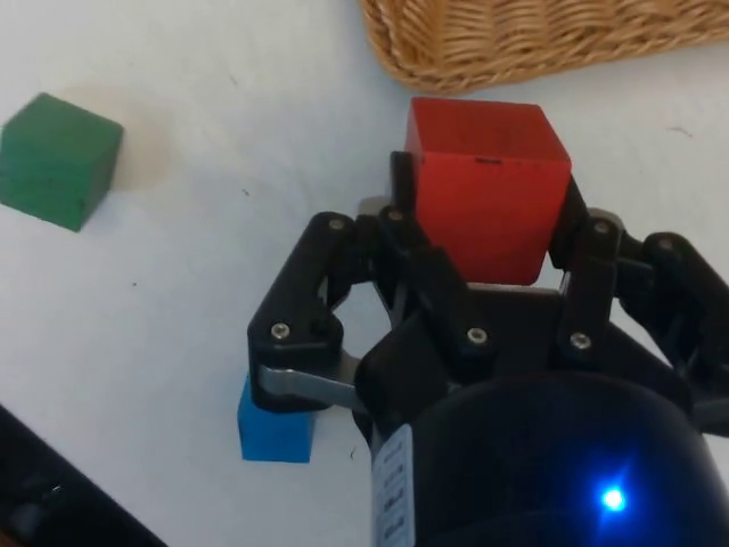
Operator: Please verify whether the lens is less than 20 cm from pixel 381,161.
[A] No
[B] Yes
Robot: [A]
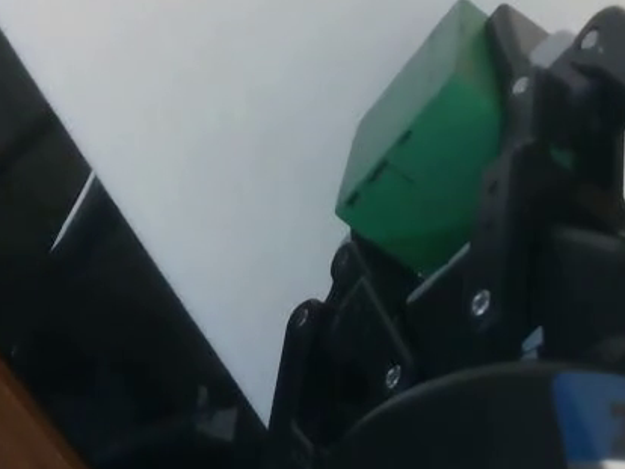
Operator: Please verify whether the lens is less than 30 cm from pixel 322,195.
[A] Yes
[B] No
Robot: [B]
